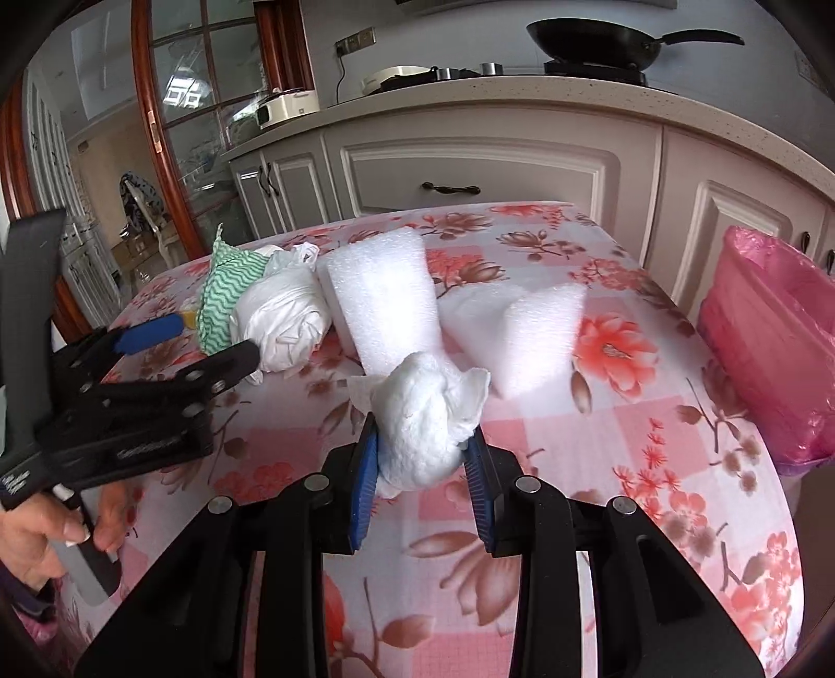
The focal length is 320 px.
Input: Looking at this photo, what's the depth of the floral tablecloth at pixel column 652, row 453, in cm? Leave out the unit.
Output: 13.6
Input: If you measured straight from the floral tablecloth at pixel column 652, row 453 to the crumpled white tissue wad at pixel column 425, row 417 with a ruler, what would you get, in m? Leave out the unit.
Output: 0.136
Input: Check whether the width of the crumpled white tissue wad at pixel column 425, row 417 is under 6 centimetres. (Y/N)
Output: Y
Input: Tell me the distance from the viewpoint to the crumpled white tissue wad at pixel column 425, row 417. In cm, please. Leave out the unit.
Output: 10.5
